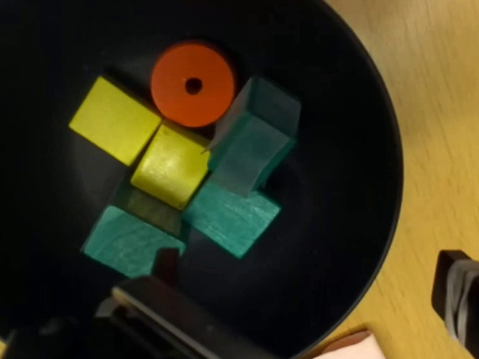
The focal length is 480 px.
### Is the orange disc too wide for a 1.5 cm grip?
yes

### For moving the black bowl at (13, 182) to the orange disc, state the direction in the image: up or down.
up

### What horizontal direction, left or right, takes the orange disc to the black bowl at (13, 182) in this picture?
left

